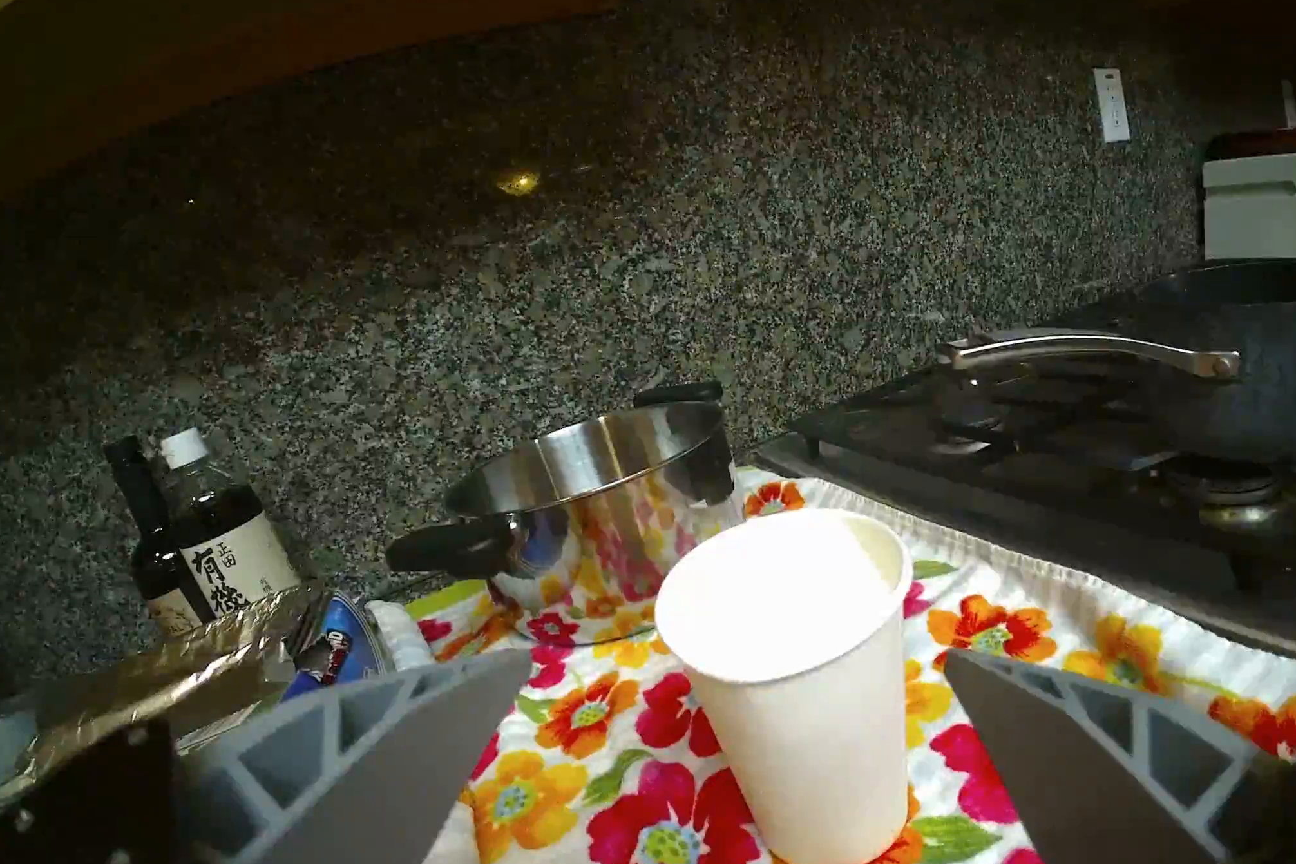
The cup near <779, 613> is approximately 2.5 inches in width.
The length of the cup near <779, 613> is about 4.8 inches.
Comparing the cup near <779, 613> and the pot near <578, 520>, the smaller distance from the camera belongs to the cup.
